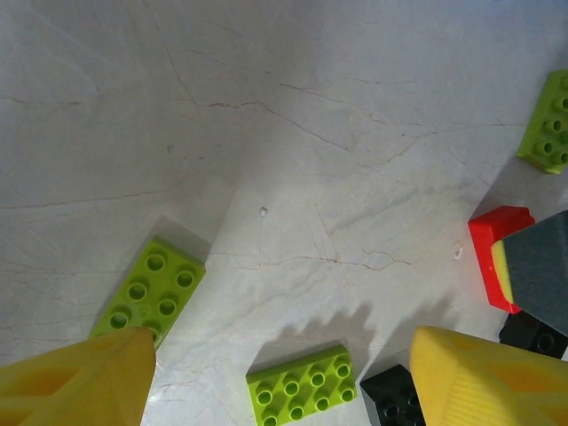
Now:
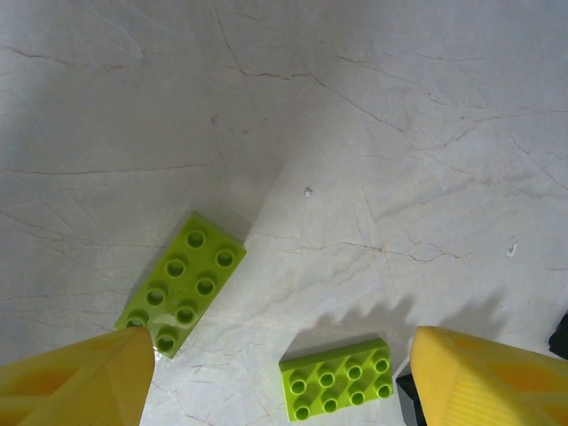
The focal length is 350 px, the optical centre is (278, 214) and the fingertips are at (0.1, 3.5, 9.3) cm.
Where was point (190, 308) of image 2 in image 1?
[153, 329]
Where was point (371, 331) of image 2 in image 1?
[333, 338]
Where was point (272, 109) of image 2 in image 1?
[224, 136]
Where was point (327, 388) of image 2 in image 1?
[293, 396]
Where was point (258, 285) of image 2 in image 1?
[221, 302]
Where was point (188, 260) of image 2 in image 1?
[149, 283]
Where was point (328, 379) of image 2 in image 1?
[293, 387]
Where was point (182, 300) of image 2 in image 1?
[145, 322]
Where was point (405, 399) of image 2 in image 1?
[369, 402]
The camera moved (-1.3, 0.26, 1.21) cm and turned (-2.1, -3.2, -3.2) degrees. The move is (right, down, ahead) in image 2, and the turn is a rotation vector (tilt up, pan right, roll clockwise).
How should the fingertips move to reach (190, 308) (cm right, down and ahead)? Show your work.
Same point in image 1: (153, 329)
Lens distortion: small
With the camera's turn undone = (153, 329) rotated by (2.1, 3.2, 3.2) degrees = (170, 307)
Disparity in x = 170 − 190 = -20 px
Pixels from centre = 170 − 278 = -108 px
Depth = (focal length × move right − pixels from centre × move ahead) ÷ disparity = (350 × (-1.3) − (-108) × 1.21) ÷ (-20) = (-455 − (-130.68)) ÷ (-20) = -324.32 ÷ (-20) = 16.2 cm
Right of the camera = (x − centre x) × depth ÷ focal length = (190 − 278) × 16.2 ÷ 350 = -4.1 cm
Down from the camera = (y − centre y) × depth ÷ focal length = (308 − 214) × 16.2 ÷ 350 = 4.4 cm
From the fingertips = (right, down, depth) − fingertips = (-4.1, 4.4, 16.2) − (0.1, 3.5, 9.3) = (-4.2, 0.9, 6.9) cm
Would the fingertips close on that exact spot? no
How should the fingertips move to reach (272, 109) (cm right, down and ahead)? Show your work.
Same point in image 1: (224, 136)
Lens distortion: small
With the camera's turn undone = (224, 136) rotated by (2.1, 3.2, 3.2) degrees = (248, 121)
Disparity in x = 248 − 272 = -24 px
Pixels from centre = 248 − 278 = -30 px
Depth = (focal length × move right − pixels from centre × move ahead) ÷ disparity = (350 × (-1.3) − (-30) × 1.21) ÷ (-24) = (-455 − (-36.3)) ÷ (-24) = -418.7 ÷ (-24) = 17.4 cm
Right of the camera = (x − centre x) × depth ÷ focal length = (272 − 278) × 17.4 ÷ 350 = -0.3 cm
Down from the camera = (y − centre y) × depth ÷ focal length = (109 − 214) × 17.4 ÷ 350 = -5.2 cm
From the fingertips = (right, down, depth) − fingertips = (-0.3, -5.2, 17.4) − (0.1, 3.5, 9.3) = (-0.4, -8.7, 8.1) cm
Would the fingertips close on that exact spot? no
